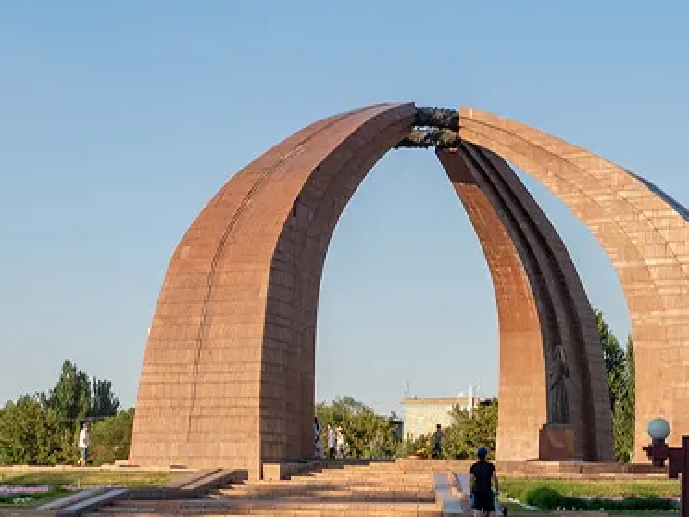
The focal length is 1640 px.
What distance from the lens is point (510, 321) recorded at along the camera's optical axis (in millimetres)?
38285

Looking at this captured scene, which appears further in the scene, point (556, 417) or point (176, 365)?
point (556, 417)

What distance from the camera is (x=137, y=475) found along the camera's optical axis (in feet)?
93.4

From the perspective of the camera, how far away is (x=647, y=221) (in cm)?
3271

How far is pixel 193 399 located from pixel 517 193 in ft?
33.2

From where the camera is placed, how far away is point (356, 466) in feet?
104

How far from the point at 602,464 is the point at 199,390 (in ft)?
28.6

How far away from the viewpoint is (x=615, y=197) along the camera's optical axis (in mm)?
32838

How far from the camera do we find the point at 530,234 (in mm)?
37900

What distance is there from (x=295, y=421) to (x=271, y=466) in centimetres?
244

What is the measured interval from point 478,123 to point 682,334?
6133 millimetres

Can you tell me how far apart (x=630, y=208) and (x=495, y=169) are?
14.4 feet

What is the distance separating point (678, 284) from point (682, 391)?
2.15 meters

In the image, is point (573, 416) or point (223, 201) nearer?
point (223, 201)

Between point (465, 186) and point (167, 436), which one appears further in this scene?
point (465, 186)

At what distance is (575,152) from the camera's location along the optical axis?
108 ft

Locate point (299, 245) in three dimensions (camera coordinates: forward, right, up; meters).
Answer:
(31.47, -0.84, 0.24)

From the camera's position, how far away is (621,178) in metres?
32.7

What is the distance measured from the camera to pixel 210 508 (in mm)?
24544

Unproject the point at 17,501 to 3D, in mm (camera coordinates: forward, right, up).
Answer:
(24359, -4713, -3524)

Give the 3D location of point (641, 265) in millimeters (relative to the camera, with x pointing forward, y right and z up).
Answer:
(32702, 5978, -146)
